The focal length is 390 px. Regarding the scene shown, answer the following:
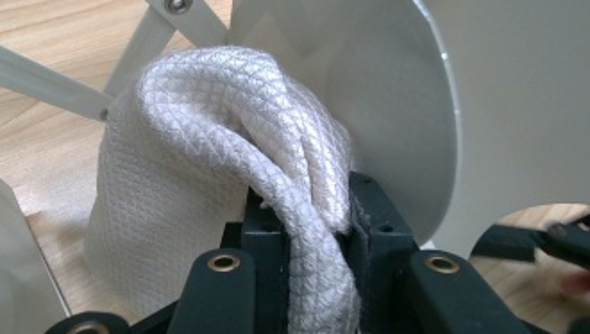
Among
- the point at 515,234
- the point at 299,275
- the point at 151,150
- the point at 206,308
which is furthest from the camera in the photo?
the point at 515,234

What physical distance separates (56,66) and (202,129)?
170 millimetres

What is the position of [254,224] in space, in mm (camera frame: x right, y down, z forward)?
(-9, 12, 81)

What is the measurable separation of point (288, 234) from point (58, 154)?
163mm

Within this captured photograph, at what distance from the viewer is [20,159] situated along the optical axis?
0.607 feet

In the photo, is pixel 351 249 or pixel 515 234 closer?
pixel 351 249

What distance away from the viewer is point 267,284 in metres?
0.08

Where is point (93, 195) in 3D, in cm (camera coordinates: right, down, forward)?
(-10.1, 1.4, 18.7)

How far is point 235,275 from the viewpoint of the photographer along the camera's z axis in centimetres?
6.7

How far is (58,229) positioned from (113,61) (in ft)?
0.33

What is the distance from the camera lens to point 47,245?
0.17 metres

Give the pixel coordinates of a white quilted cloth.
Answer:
(224, 181)

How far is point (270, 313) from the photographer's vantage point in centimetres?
7.7

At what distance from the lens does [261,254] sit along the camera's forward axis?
0.253 feet

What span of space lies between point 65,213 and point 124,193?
93 millimetres

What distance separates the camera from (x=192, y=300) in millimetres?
60

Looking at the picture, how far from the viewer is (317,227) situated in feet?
0.27

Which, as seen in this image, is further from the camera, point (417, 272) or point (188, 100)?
point (188, 100)
